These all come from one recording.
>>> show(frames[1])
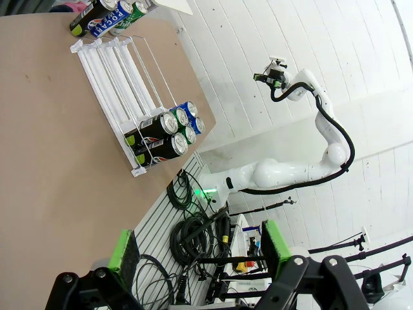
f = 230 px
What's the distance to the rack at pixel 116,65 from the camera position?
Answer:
The camera is 61.1 centimeters from the rack at pixel 116,65.
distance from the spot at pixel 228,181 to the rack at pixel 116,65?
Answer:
~72.0 centimeters
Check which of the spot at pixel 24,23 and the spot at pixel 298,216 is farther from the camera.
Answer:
The spot at pixel 298,216 is more distant.
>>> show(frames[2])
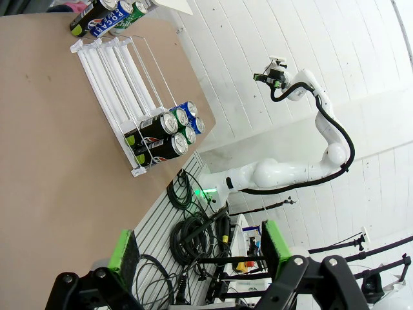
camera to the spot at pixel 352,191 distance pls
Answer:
About 206.2 centimeters from the camera.
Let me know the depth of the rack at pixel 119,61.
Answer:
Roughly 63.1 centimeters.
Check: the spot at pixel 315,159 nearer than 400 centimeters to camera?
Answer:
Yes.
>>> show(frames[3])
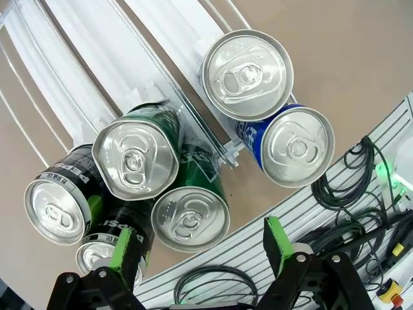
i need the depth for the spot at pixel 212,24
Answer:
I'd estimate 22.9 centimeters.
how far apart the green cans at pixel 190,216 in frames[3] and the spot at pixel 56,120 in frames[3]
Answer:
Estimated: 23.1 centimeters.
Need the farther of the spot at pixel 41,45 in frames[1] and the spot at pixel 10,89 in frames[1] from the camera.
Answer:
The spot at pixel 41,45 in frames[1] is more distant.
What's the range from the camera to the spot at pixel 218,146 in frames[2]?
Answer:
About 233.5 centimeters from the camera.
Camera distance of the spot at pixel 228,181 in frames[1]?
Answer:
Somewhere near 109.6 centimeters.
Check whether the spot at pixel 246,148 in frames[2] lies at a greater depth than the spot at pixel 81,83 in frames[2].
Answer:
Yes.
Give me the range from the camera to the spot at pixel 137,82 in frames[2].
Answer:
About 68.9 centimeters.
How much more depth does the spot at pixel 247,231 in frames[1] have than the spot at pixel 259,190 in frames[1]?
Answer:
26.3 centimeters farther.
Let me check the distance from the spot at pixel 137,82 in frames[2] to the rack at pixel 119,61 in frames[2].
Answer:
9.0 centimeters or so.
